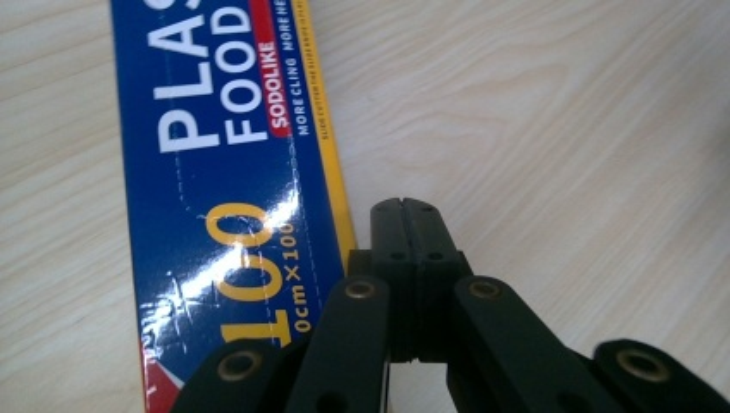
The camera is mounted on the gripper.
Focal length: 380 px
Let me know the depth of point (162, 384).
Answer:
~3.5in
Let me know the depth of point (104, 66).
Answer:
~5.5in
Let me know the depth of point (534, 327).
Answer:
~2.4in
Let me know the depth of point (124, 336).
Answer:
~4.9in
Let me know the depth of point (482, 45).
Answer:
~7.3in
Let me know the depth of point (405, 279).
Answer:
~3.2in
